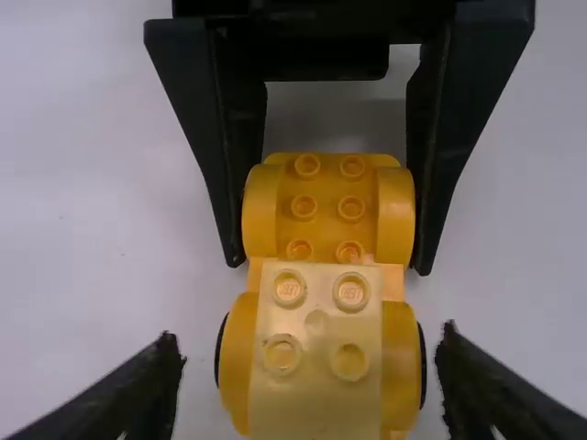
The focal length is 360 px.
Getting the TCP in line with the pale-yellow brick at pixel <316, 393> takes 0.003 m right and 0.005 m down.
